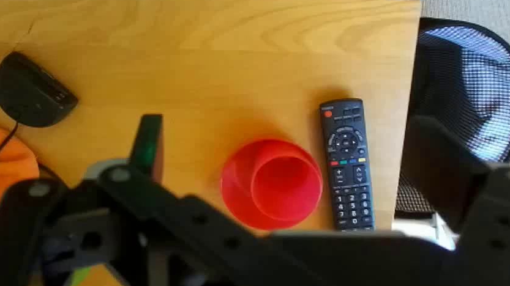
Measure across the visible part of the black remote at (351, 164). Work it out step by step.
True span ≈ 4.8 cm
Opposite edges: (328, 167), (368, 163)
Span in the image = sqrt((368 - 328)^2 + (167 - 163)^2) = 40 px
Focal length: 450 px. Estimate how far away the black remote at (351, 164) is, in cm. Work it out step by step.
Distance = focal length * true span / span in the image = 450 * 4.8 / 40 = 54.0 cm
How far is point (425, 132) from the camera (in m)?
0.146
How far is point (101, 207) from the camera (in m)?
0.112
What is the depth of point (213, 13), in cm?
53.9
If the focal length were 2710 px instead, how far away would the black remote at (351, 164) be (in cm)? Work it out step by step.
Distance = focal length * true span / span in the image = 2710 * 4.8 / 40 = 325.2 cm
